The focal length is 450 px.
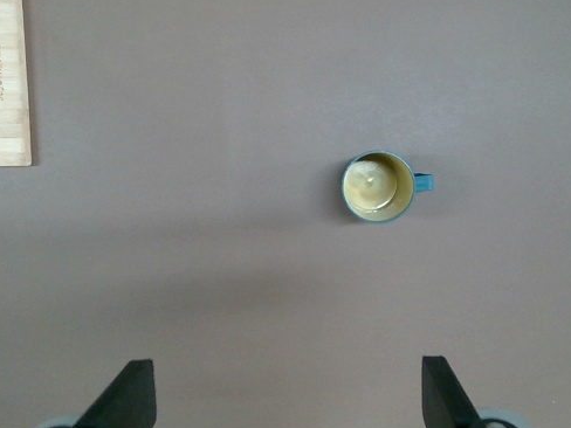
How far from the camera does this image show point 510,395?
0.604m

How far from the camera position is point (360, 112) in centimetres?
57.9

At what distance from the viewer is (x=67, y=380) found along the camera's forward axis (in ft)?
2.152

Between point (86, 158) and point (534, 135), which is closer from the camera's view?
point (534, 135)

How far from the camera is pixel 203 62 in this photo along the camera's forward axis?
589mm

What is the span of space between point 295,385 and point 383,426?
0.135 metres

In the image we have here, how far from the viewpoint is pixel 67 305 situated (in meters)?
0.643

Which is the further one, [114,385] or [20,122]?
[20,122]

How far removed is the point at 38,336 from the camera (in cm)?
65.2

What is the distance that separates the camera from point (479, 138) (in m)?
0.569

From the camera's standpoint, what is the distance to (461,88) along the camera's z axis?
0.564m

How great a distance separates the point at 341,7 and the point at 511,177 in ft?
1.026

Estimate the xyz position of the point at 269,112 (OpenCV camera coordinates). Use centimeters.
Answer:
(-2.0, -13.2, 58.9)

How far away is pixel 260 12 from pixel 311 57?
0.088 metres

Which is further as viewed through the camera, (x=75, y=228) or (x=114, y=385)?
(x=75, y=228)

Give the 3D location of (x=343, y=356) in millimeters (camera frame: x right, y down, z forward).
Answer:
(80, 194, 618)

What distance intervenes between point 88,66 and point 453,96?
0.477m
